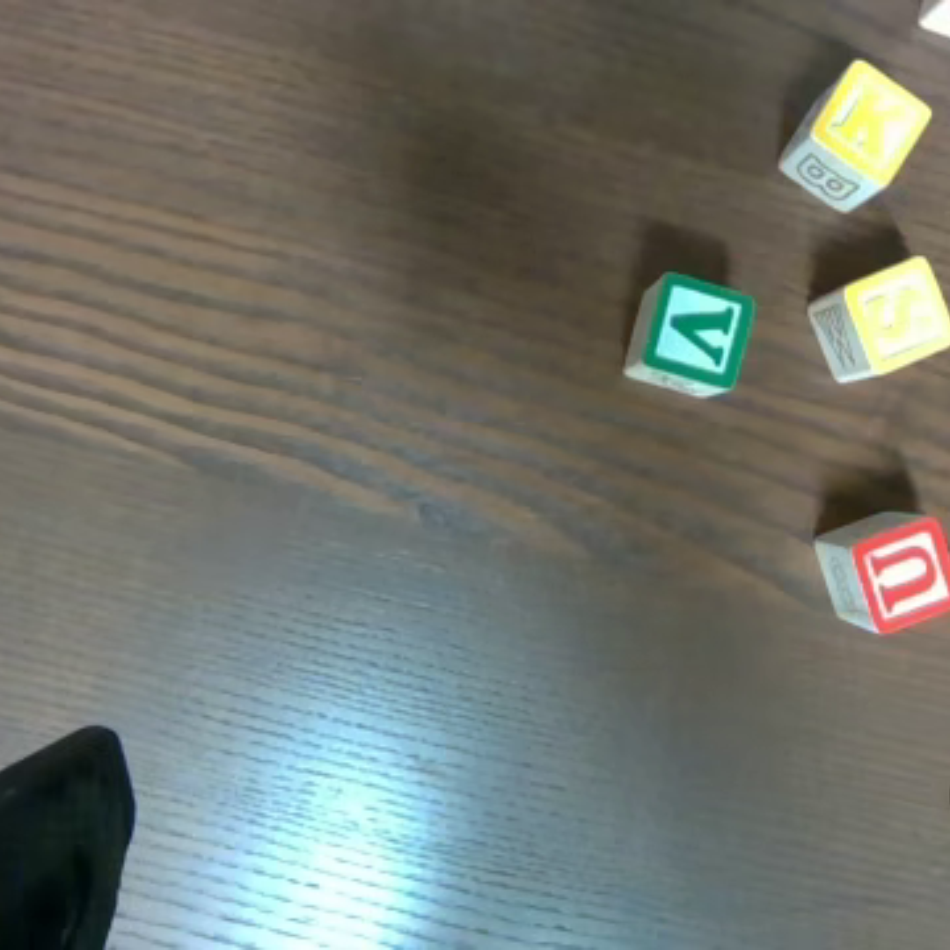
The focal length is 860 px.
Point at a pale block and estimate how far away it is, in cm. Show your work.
Location: (692, 331)
Opposite edges: (675, 388), (705, 284)
Apparent span = √((705 − 675)² + (388 − 284)²) = 108 px
Actual span ≈ 3.3 cm
Distance from the camera = focal length × actual span ÷ apparent span = 860 × 3.3 ÷ 108 = 26.3 cm
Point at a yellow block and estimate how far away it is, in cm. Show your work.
Location: (874, 120)
Opposite edges: (829, 95), (910, 149)
Apparent span = √((910 − 829)² + (149 − 95)²) = 97 px
Actual span ≈ 3.1 cm
Distance from the camera = focal length × actual span ÷ apparent span = 860 × 3.1 ÷ 97 = 27.5 cm
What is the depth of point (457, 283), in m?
0.288
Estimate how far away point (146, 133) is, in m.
0.280
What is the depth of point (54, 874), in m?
0.085
